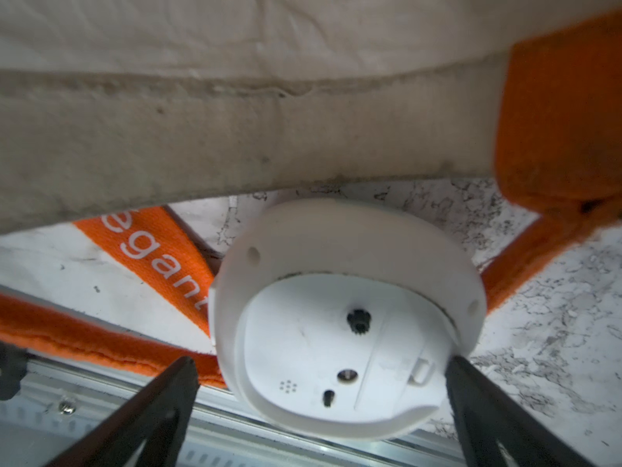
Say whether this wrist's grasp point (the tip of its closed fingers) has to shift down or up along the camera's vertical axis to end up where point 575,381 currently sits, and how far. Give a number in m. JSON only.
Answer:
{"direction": "down", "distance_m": 0.040}

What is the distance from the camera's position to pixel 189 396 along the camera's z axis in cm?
9.5

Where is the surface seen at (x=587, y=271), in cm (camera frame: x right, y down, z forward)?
(14.0, 1.8, 12.4)

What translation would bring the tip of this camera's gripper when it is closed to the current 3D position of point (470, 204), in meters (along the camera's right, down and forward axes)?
(0.066, -0.061, 0.018)

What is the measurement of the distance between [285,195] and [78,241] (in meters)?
0.098

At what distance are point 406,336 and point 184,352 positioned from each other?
0.368ft

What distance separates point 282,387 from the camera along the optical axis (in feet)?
0.334

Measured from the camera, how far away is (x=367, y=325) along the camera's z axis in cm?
8.2

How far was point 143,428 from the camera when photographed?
7.3 cm

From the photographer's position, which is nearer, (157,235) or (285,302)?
(285,302)

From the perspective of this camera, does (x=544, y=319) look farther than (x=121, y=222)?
Yes

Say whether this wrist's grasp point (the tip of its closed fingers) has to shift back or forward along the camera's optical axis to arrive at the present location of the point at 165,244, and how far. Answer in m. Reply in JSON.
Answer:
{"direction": "forward", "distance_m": 0.021}

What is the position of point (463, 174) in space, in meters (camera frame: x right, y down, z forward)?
(0.062, -0.022, 0.102)

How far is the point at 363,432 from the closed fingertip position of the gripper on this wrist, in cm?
3.4

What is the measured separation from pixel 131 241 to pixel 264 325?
0.228 ft

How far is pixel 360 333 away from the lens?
85 mm

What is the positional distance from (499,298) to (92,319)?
0.668 feet

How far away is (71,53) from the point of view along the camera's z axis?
0.238 ft

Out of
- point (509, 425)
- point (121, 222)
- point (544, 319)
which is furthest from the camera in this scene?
point (544, 319)

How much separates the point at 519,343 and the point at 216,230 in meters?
0.180

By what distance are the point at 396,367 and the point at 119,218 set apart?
0.119 metres

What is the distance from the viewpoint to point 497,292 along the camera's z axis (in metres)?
0.103

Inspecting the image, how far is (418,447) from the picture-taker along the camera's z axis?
204 mm

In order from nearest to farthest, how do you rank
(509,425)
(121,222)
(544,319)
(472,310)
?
(509,425) → (472,310) → (121,222) → (544,319)

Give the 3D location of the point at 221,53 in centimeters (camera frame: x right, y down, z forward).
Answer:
(-2.5, -4.7, 7.4)

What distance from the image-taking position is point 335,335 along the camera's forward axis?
0.087 metres

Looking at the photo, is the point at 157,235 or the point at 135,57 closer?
the point at 135,57
